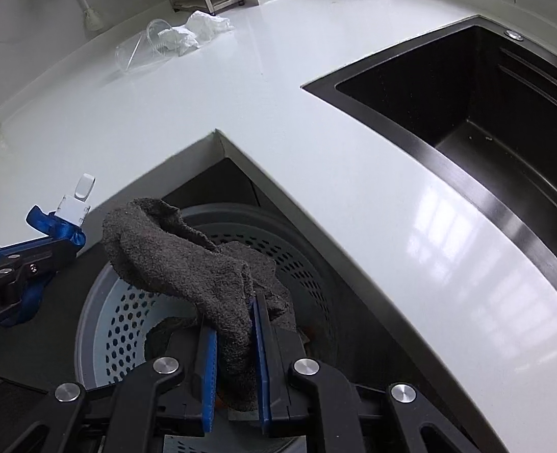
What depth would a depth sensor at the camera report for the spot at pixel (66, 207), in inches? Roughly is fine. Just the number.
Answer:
7
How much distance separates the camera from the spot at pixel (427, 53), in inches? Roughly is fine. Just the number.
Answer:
13
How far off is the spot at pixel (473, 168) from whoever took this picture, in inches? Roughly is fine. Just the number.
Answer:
18
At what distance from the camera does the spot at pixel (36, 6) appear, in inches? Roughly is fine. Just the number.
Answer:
16
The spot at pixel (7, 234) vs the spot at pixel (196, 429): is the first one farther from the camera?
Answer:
yes
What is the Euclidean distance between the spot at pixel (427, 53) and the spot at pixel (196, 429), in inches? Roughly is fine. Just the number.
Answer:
18
